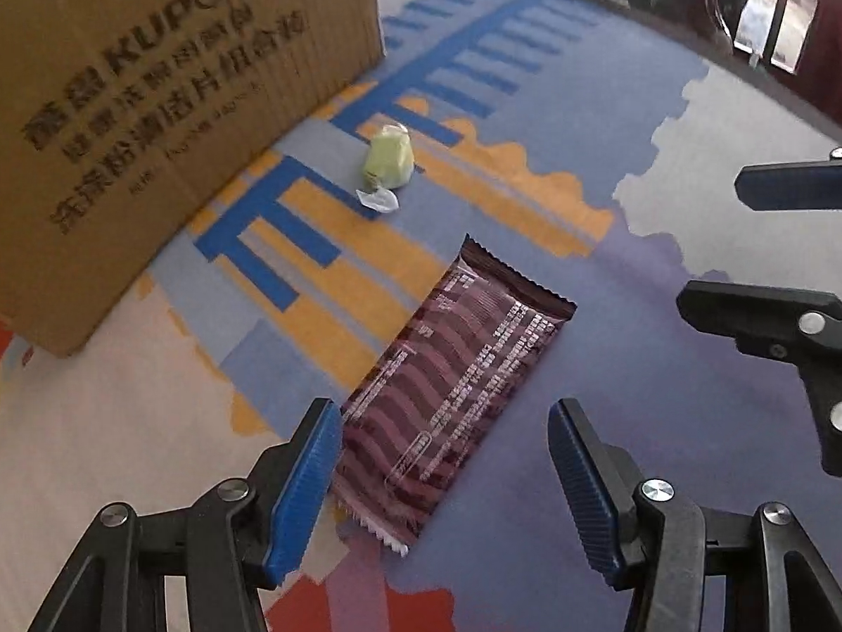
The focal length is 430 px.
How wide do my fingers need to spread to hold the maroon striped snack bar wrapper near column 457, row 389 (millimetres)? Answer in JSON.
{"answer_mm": 41}
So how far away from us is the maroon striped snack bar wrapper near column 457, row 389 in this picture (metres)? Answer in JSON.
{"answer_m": 0.128}
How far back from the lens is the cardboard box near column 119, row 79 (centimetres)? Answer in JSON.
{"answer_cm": 10.4}
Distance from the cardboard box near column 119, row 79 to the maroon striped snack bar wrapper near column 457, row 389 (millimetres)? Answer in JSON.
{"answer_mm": 157}
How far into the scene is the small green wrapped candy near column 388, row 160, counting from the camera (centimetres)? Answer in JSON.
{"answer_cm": 16.6}
